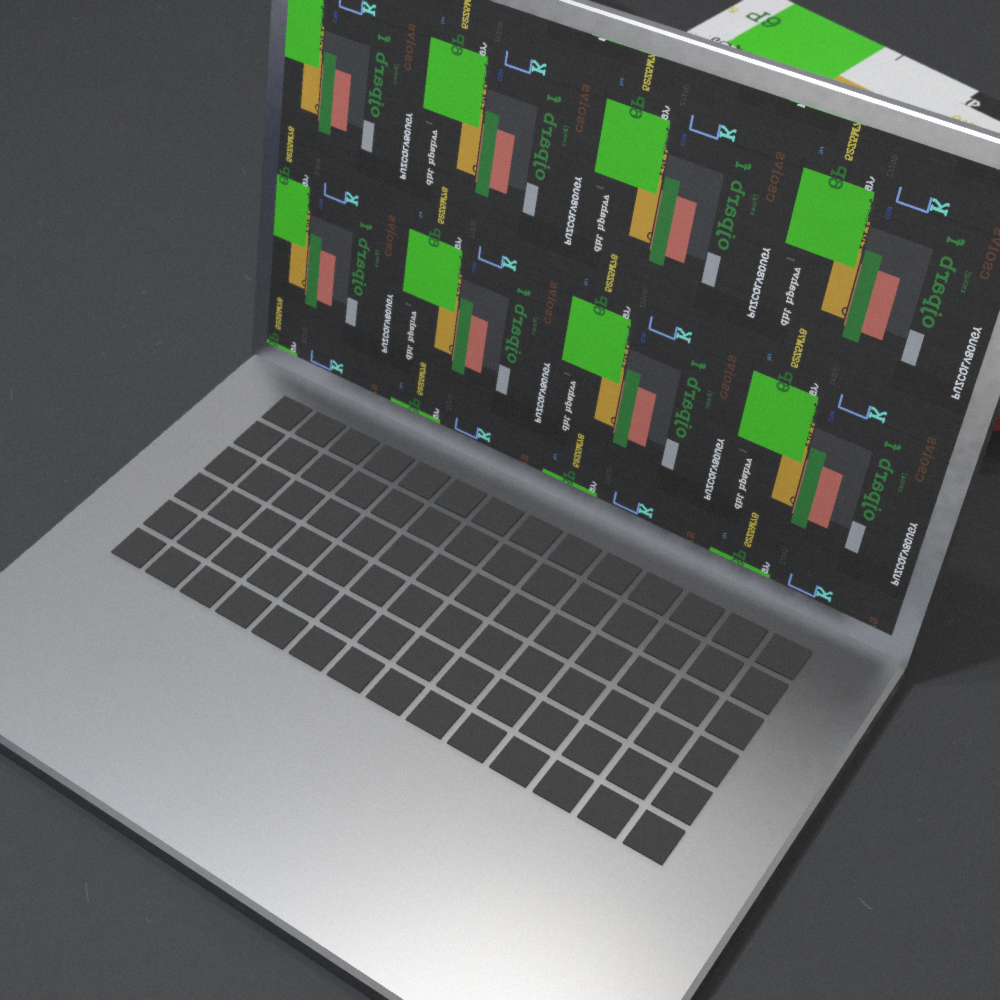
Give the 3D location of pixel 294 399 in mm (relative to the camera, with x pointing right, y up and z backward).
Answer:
(-92, 45, -733)

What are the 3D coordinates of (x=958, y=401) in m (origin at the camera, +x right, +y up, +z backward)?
(0.158, 0.034, -0.566)

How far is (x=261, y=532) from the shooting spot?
0.677 m

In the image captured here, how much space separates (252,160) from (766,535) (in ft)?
1.294

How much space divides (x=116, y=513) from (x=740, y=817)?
0.952 ft

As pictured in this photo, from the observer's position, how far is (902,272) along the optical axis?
1.835 feet

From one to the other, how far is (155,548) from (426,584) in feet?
0.375

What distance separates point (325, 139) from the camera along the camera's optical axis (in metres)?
0.680

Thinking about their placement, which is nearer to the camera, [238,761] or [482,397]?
[238,761]

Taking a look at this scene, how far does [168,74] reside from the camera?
942mm

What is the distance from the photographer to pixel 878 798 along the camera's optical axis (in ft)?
1.951

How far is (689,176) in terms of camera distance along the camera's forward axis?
0.591m

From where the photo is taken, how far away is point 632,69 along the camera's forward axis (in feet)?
1.926

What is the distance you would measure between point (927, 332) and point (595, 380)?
0.460ft

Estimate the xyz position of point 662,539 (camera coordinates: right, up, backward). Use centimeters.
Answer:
(6.6, -1.6, -66.4)

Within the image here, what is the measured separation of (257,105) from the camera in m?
0.917

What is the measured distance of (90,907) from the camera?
575mm

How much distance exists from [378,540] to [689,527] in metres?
0.127

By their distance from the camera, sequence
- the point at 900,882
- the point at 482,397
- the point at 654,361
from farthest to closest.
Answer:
the point at 482,397, the point at 654,361, the point at 900,882

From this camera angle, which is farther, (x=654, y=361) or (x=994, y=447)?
(x=994, y=447)

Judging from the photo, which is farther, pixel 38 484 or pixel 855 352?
pixel 38 484

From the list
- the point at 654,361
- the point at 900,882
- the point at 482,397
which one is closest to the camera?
the point at 900,882

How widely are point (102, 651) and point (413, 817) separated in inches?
5.77
